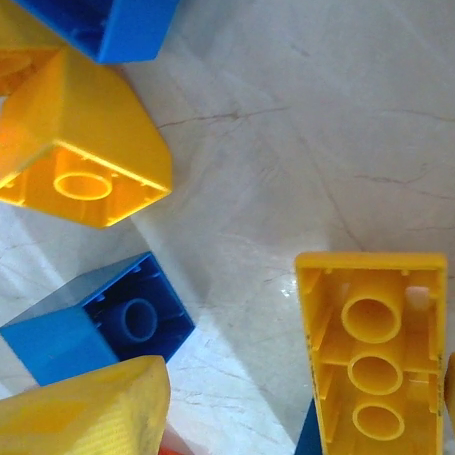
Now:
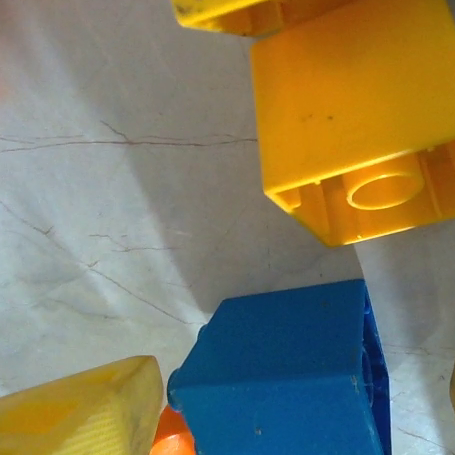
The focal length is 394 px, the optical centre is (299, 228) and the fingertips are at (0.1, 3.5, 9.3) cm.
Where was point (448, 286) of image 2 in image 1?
[204, 252]
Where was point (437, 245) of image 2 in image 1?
[185, 221]
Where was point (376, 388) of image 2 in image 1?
[168, 333]
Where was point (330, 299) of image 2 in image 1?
[121, 267]
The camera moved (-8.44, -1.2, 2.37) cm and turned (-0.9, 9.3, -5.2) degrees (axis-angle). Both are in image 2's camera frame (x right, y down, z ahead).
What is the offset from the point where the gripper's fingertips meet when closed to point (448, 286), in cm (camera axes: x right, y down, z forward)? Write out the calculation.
Same point in image 1: (204, 252)
Lens distortion: small
Corrected for the turn = (204, 252) rotated by (0.9, -9.3, 5.2) degrees = (131, 235)
Parallax in x = 131 − 448 = -317 px
Pixels from centre = 131 − 299 = -168 px
Depth = (focal length × move right − pixels from centre × move ahead) / parallax = (394 × (-8.44) − (-168) × 2.37) / (-317) = (-3325.36 − (-398.16)) / (-317) = -2927.2 / (-317) = 9.2 cm
Right of the camera = (x − centre x) × depth / focal length = (448 − 299) × 9.2 / 394 = 3.5 cm
Down from the camera = (y − centre y) × depth / focal length = (286 − 228) × 9.2 / 394 = 1.4 cm
From the fingertips = (right, down, depth) − fingertips = (3.5, 1.4, 9.2) − (0.1, 3.5, 9.3) = (3.4, -2.1, -0.1) cm
Between the fingers? no
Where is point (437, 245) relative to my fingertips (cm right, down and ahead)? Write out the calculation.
Same point in image 1: (185, 221)
Lens distortion: small
Corrected for the turn = (185, 221) rotated by (0.9, -9.3, 5.2) degrees = (113, 200)
Parallax in x = 113 − 437 = -324 px
Pixels from centre = 113 − 299 = -186 px
Depth = (focal length × move right − pixels from centre × move ahead) / parallax = (394 × (-8.44) − (-186) × 2.37) / (-324) = (-3325.36 − (-440.82)) / (-324) = -2884.54 / (-324) = 8.9 cm
Right of the camera = (x − centre x) × depth / focal length = (437 − 299) × 8.9 / 394 = 3.1 cm
Down from the camera = (y − centre y) × depth / focal length = (245 − 228) × 8.9 / 394 = 0.4 cm
From the fingertips = (right, down, depth) − fingertips = (3.1, 0.4, 8.9) − (0.1, 3.5, 9.3) = (3.0, -3.1, -0.4) cm
Between the fingers? no
